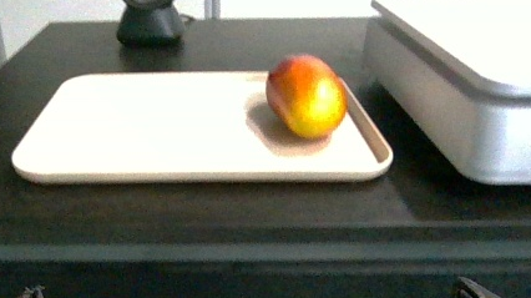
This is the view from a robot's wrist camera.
> Does the TCP fall short of the tray near column 86, row 144 after 0.7 meters along its heading? Answer in JSON.
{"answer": false}
> Sideways, where's the tray near column 86, row 144 compared to the fingertips? Use m. Answer in JSON. Count right as positive.
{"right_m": -0.11}
